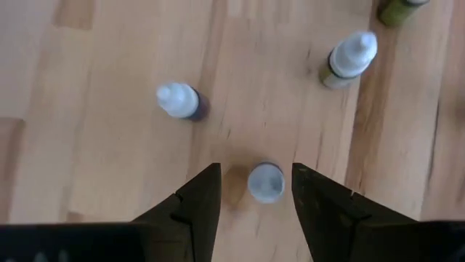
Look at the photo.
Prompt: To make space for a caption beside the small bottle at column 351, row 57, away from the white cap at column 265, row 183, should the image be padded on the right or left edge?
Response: right

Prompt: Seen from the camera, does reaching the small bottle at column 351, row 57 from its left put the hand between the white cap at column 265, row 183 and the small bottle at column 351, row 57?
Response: yes

